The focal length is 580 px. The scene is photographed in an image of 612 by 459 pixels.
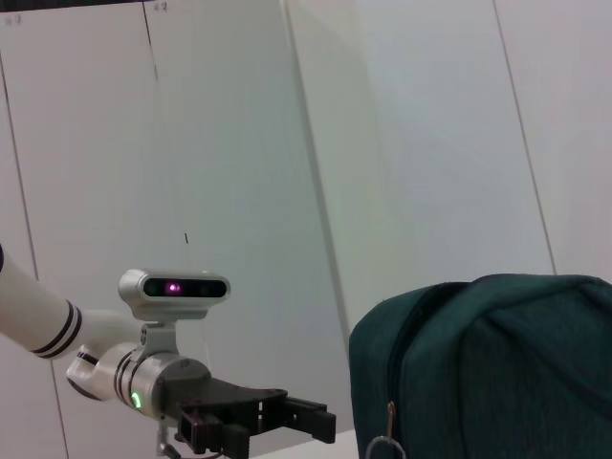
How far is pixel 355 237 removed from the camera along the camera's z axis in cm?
130.7

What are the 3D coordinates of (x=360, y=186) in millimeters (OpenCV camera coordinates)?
(103, -95, 1232)

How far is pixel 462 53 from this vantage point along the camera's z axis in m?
0.838

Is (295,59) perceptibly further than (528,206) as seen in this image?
Yes

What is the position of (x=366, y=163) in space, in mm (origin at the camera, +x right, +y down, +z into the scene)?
(111, -140, 1182)

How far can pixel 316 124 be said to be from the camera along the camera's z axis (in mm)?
1422

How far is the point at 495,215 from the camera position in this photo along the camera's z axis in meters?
0.827

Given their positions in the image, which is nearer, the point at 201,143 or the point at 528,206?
the point at 528,206

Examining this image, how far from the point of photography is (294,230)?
57.42 inches

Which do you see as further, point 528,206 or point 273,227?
point 273,227

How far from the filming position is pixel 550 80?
0.696 metres

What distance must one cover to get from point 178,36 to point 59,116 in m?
0.346

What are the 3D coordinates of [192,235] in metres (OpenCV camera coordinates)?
(-0.294, 0.011, 1.423)

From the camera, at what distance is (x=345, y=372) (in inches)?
57.22

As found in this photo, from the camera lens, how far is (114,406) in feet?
4.504

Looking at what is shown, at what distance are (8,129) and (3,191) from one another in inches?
5.83

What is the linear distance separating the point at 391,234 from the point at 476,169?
31.1cm

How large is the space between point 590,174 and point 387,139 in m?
0.464

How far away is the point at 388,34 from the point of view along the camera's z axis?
101.8cm

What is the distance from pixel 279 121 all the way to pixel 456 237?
695 mm

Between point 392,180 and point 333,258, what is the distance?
0.414 meters
